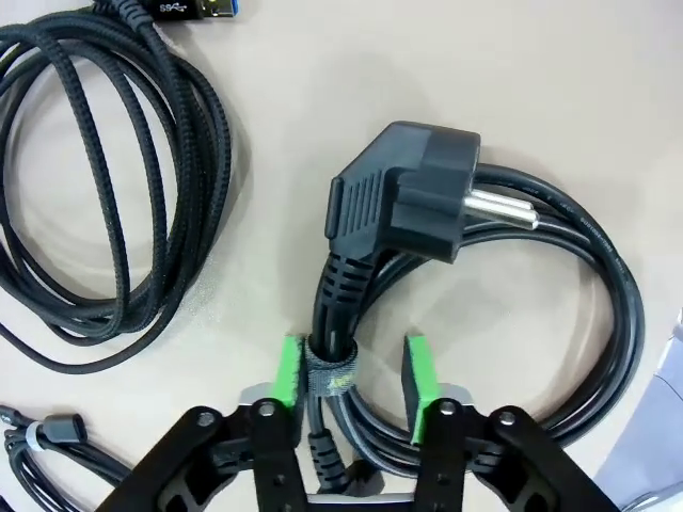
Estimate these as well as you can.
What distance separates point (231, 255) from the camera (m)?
0.135 m
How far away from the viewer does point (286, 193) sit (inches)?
4.9 in
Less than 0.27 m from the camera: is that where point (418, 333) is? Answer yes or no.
Yes
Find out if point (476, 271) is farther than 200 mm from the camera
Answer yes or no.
No
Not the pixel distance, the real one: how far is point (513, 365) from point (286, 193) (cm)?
11.7 cm
